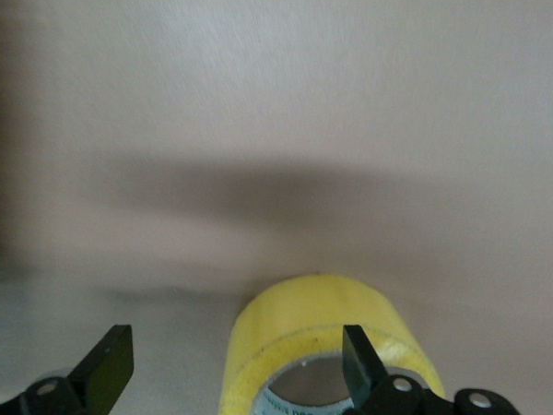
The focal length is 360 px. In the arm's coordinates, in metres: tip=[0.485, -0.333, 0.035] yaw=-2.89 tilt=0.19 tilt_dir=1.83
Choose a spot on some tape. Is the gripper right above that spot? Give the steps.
Tape: at (323, 326)
Spot straight below the gripper: (242, 288)
Offset right in the picture ≈ 0.037 m
Offset up in the picture ≈ 0.007 m (as if seen from straight overhead; perspective puts the point's pixel below the landing spot)
Picture right, in the arm's axes = (cos(yaw), sin(yaw)) = (cos(-2.89), sin(-2.89)) = (-0.969, -0.249)
Picture up, in the arm's axes = (-sin(yaw), cos(yaw)) = (0.249, -0.969)
Move = offset right × picture right + offset up × picture up = 0.037 × (-0.969, -0.249) + 0.007 × (0.249, -0.969) = (-0.034, -0.016) m
Goal = tip + move = (0.485, -0.333) + (-0.034, -0.016) = (0.451, -0.349) m
Distance to move = √((-0.034)² + (-0.016)²) = 0.038 m
Lined up (within 0.02 m)? 0.038 ≥ 0.02, so no
